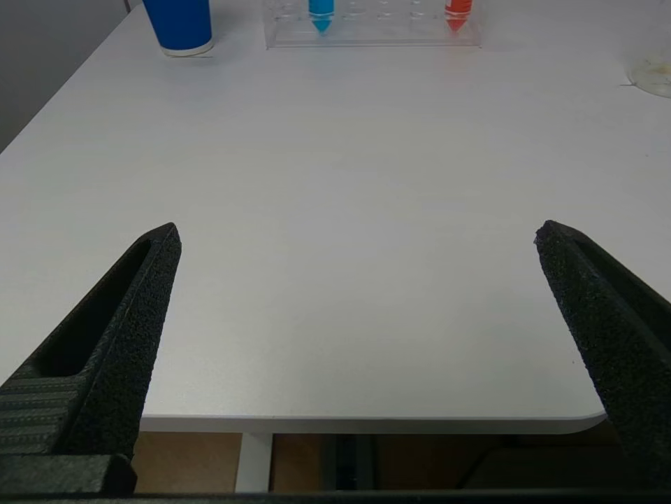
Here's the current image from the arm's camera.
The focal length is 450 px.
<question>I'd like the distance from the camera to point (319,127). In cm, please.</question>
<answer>40.9 cm.</answer>
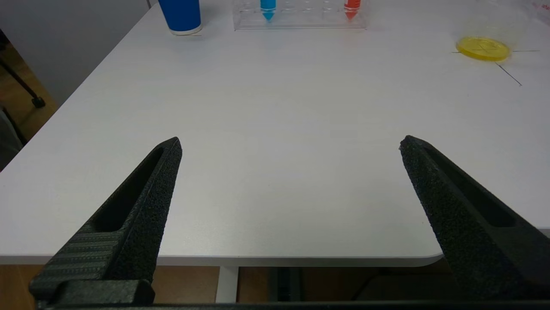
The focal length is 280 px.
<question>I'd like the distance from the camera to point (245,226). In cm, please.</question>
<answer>25.4 cm.</answer>
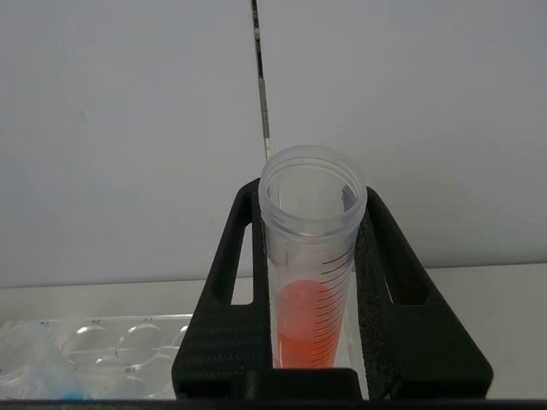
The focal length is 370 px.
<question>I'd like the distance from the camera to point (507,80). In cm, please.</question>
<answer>26.9 cm.</answer>
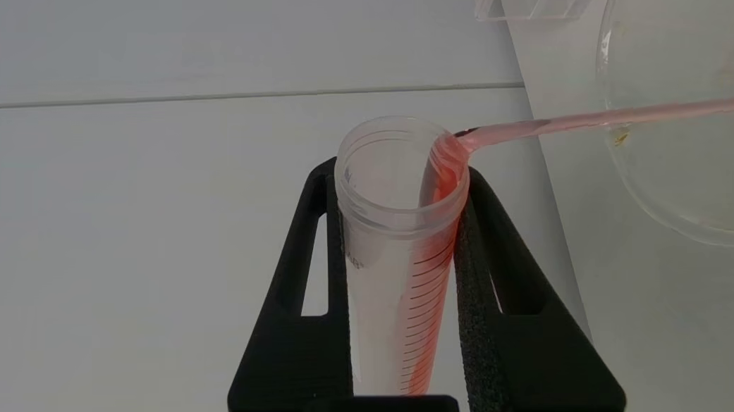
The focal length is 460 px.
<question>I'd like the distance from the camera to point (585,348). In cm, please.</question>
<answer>7.3 cm.</answer>
